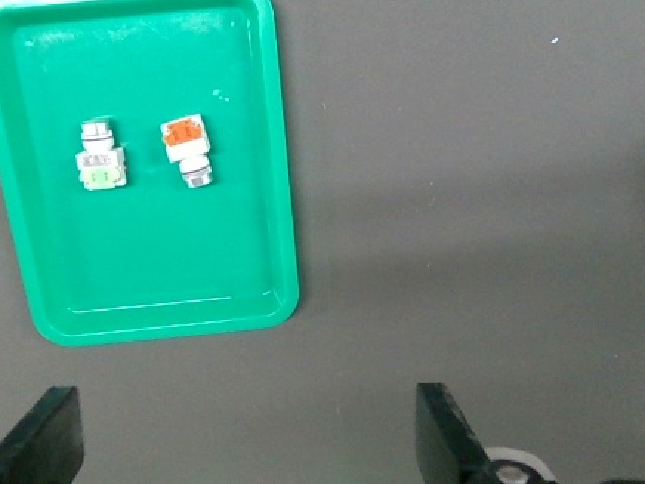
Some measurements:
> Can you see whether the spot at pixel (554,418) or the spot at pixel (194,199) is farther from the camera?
spot at pixel (554,418)
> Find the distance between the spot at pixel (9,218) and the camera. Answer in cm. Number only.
51.4
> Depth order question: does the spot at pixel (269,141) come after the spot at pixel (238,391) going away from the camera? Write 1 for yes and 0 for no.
0
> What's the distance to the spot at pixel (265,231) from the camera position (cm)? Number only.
56.9
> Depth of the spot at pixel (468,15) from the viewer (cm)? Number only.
52.8
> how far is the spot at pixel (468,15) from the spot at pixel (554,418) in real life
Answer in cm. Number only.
45.5
